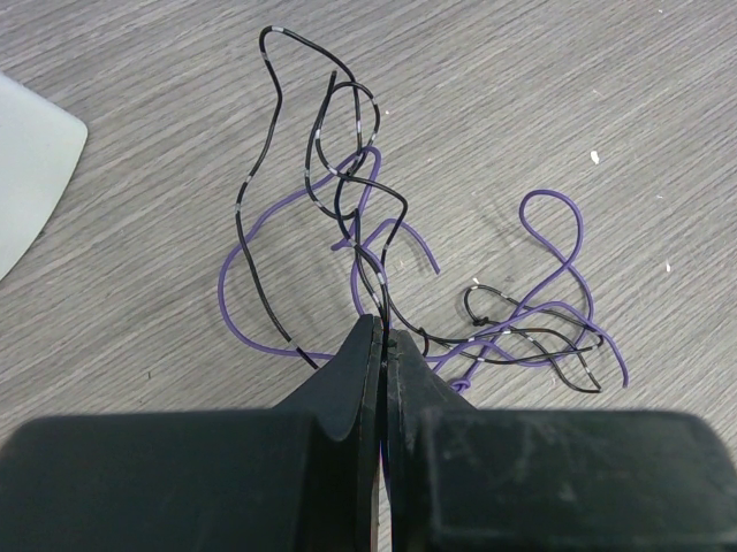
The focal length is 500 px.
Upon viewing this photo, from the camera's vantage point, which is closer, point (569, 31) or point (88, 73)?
point (88, 73)

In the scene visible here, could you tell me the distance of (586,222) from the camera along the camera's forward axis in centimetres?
21.6

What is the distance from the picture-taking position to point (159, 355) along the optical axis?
186 mm

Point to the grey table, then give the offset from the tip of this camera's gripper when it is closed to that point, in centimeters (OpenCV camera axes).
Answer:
[714,173], offset (16.1, -6.8, 7.9)

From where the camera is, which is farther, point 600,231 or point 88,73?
point 600,231

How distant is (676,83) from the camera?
22.8cm

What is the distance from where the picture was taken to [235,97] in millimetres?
195

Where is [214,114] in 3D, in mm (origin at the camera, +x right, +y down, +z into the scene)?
(-59, -62, 193)

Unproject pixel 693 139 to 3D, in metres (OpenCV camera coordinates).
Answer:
(0.155, -0.065, 0.228)

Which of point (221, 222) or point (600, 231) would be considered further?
point (600, 231)

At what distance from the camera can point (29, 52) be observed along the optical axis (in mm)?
184

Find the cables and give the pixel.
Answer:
(350, 242)

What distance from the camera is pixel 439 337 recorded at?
203mm

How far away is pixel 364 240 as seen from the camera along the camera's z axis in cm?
20.0

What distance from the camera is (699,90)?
0.753ft

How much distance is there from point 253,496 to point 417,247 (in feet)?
0.577

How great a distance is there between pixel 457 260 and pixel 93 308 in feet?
0.455

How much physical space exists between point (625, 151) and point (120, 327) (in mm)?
224

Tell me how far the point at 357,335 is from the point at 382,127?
105 mm
